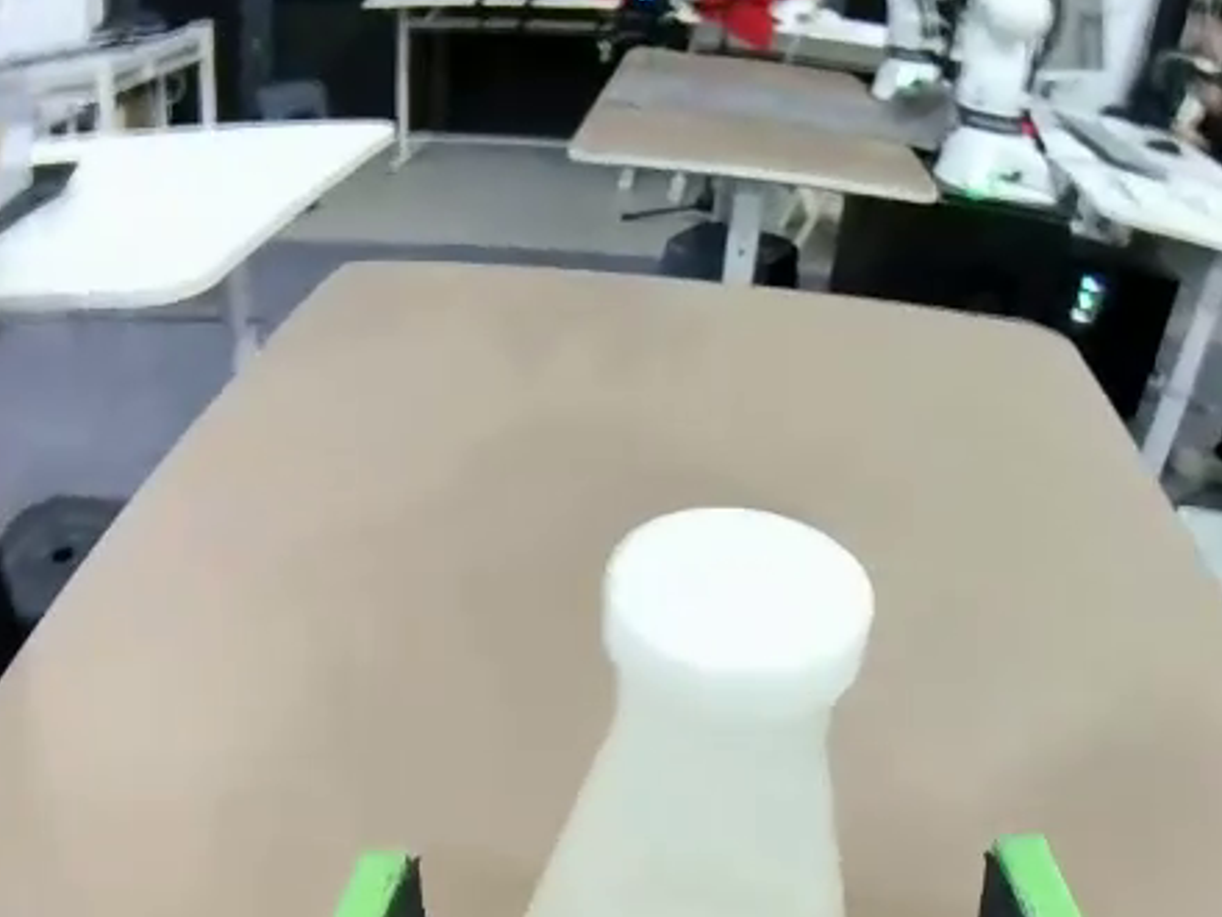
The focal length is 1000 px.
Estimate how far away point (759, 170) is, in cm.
148.0
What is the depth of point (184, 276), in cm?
74.3
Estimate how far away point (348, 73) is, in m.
3.872
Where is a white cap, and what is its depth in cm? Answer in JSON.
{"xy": [740, 601], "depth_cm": 18.4}
